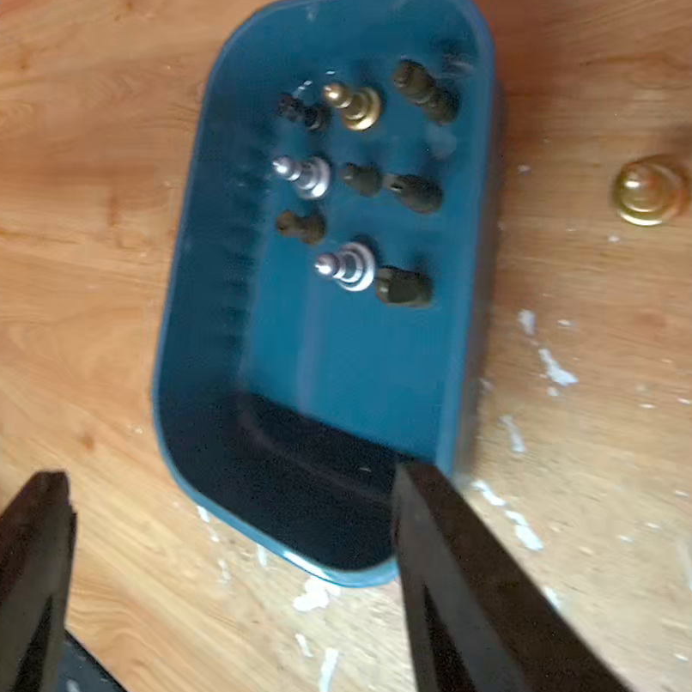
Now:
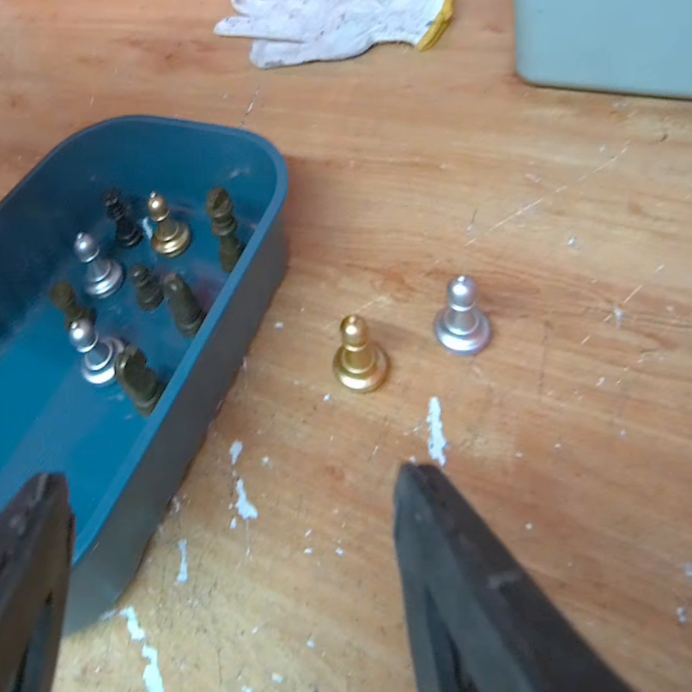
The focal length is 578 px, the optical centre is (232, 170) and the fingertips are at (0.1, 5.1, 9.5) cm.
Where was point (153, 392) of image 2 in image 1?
[418, 289]
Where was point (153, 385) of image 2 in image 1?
[416, 284]
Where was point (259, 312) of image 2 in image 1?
[499, 165]
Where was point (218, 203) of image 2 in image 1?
[408, 77]
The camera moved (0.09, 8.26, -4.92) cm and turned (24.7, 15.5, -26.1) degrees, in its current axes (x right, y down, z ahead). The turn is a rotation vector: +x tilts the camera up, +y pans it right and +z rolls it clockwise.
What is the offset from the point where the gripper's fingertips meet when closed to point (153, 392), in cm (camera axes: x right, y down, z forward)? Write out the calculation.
Same point in image 1: (418, 289)
Lens distortion: small
With the camera's turn undone = (418, 289) rotated by (-24.7, -15.5, 26.1) degrees = (134, 629)
Parallax in y = 629 - 392 = 237 px
Pixels from centre = 629 - 170 = 459 px
Depth = (focal length * move down - pixels from centre * move ahead) / parallax = (578 * 8.26 - 459 * (-4.92)) / 237 = (4774.28 - (-2258.28)) / 237 = 7032.56 / 237 = 29.7 cm
Right of the camera ~ -4.1 cm
Down from the camera ~ 10.7 cm
From the fingertips = (right, down, depth) - fingertips = (-4.1, 10.7, 29.7) - (0.1, 5.1, 9.5) = (-4.2, 5.6, 20.2) cm
Would the fingertips close on that exact spot? no
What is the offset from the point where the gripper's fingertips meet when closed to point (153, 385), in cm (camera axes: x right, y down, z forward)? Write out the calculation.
Same point in image 1: (416, 284)
Lens distortion: small
With the camera's turn undone = (416, 284) rotated by (-24.7, -15.5, 26.1) degrees = (134, 621)
Parallax in y = 621 - 385 = 236 px
Pixels from centre = 621 - 170 = 451 px
Depth = (focal length * move down - pixels from centre * move ahead) / parallax = (578 * 8.26 - 451 * (-4.92)) / 236 = (4774.28 - (-2218.92)) / 236 = 6993.2 / 236 = 29.6 cm
Right of the camera ~ -4.0 cm
Down from the camera ~ 10.3 cm
From the fingertips = (right, down, depth) - fingertips = (-4.0, 10.3, 29.6) - (0.1, 5.1, 9.5) = (-4.1, 5.2, 20.1) cm
Would the fingertips close on that exact spot? no
